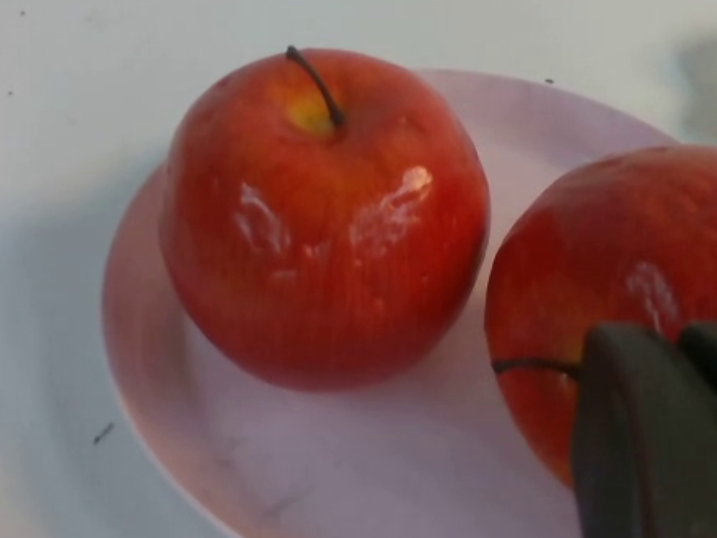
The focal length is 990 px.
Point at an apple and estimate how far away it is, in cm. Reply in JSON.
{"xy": [325, 207], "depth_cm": 20.7}
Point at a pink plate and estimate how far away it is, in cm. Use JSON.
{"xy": [411, 468], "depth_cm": 23.4}
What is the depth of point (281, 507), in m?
0.23
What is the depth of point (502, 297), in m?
0.21
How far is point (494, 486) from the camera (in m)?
0.23
